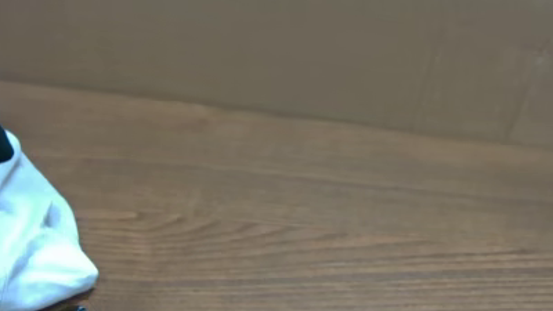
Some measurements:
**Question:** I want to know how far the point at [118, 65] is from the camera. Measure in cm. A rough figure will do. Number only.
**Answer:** 61

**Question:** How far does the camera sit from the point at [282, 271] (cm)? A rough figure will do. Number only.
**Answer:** 35

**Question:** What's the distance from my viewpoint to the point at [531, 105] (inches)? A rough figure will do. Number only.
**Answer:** 24

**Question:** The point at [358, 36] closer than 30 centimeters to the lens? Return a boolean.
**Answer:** false

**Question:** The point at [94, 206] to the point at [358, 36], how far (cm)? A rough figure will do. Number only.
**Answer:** 37

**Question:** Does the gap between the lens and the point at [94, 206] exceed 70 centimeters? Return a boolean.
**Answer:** false

